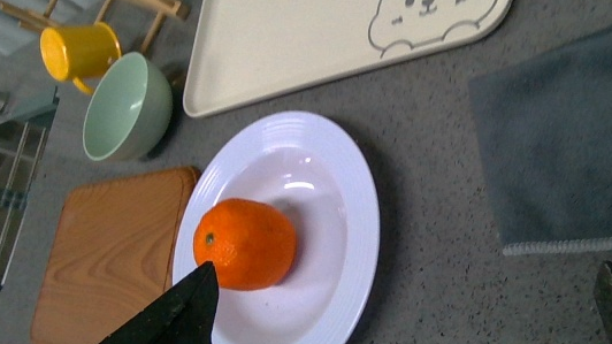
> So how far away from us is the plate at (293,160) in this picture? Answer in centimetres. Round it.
39 cm
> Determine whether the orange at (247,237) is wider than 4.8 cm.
yep
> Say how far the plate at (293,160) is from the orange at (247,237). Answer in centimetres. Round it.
8 cm
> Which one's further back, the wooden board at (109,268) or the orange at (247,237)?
the wooden board
